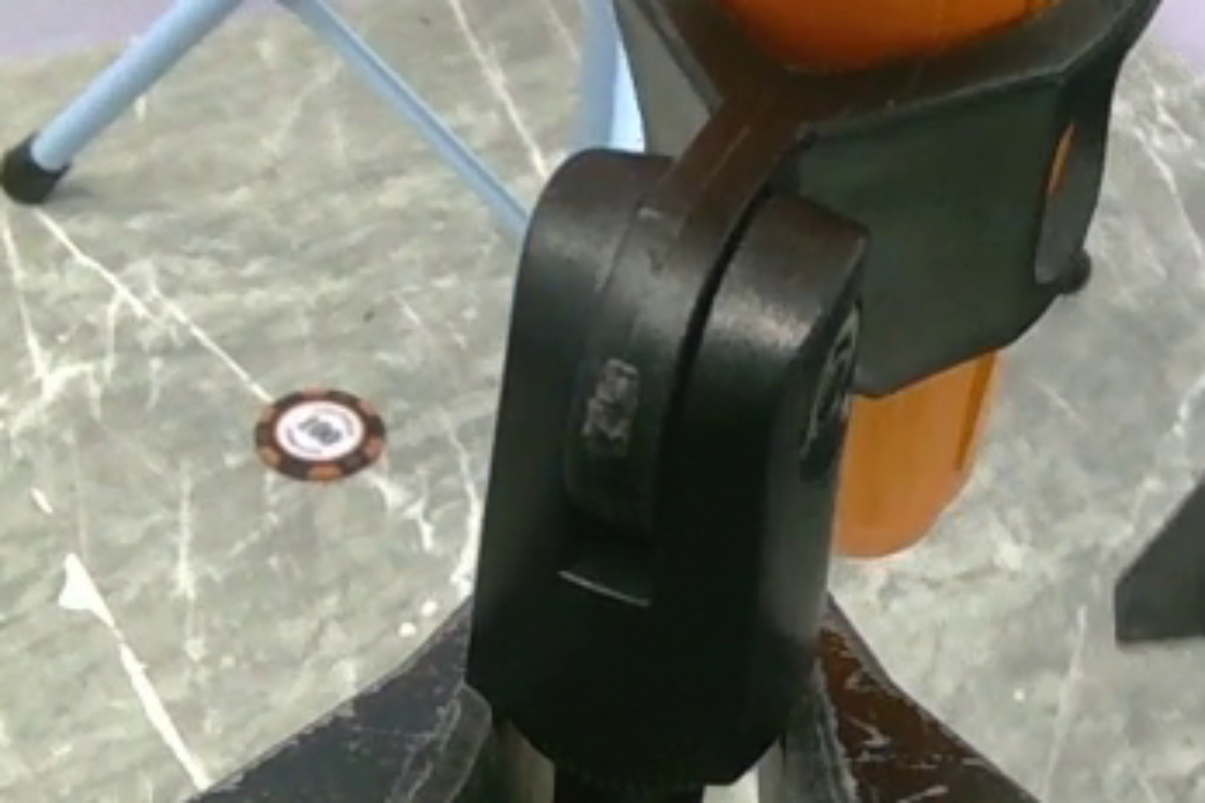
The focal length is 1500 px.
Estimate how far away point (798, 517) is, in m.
0.095
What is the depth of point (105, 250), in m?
0.529
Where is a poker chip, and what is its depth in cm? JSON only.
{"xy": [320, 434], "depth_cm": 47.5}
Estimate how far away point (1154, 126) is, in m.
0.725
